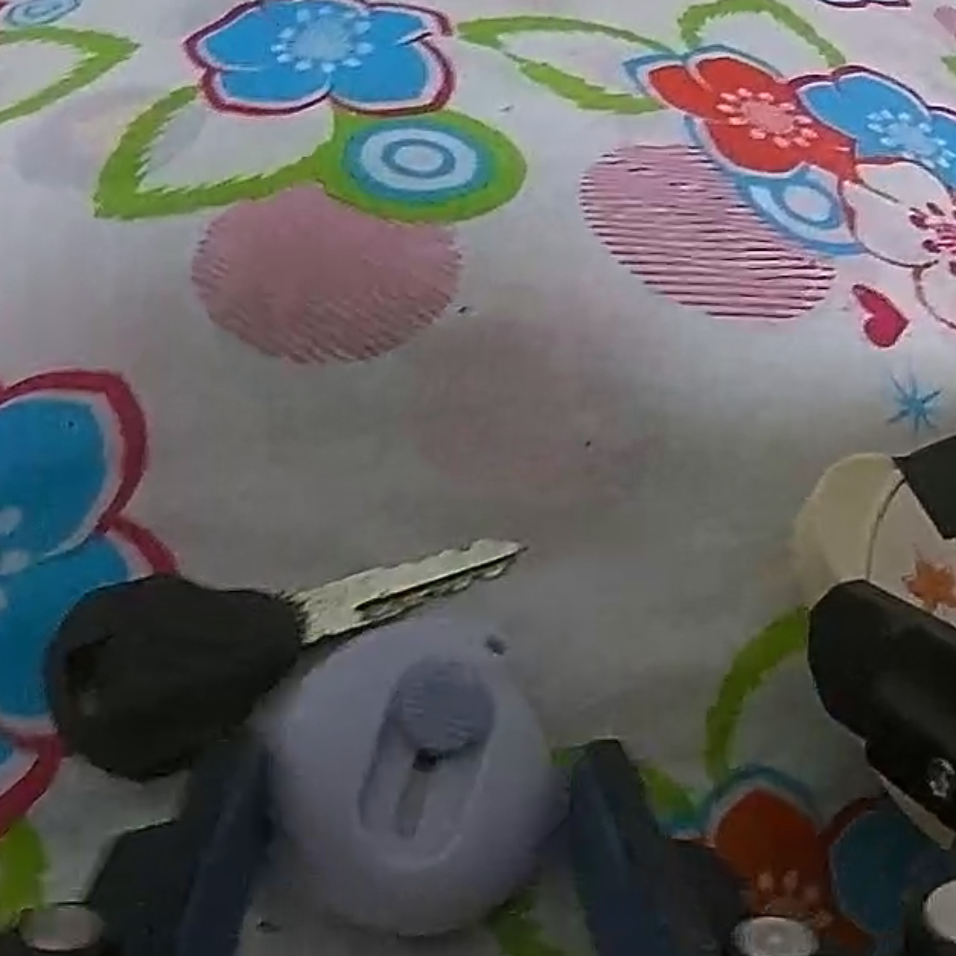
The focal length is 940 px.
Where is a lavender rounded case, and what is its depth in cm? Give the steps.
Pixel: (419, 804)
Edges: (358, 635), (462, 929)
Span in pixels = √((462 − 358)² + (929 − 635)²) = 312 px
Physical span ≈ 4.2 cm
Distance from the camera = focal length × physical span ÷ span in pixels = 940 × 4.2 ÷ 312 = 12.7 cm
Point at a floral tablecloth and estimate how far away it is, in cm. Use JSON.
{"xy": [337, 363], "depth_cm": 17.1}
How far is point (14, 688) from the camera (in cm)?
13.2
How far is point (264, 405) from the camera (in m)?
0.164
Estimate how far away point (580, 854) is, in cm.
10.8
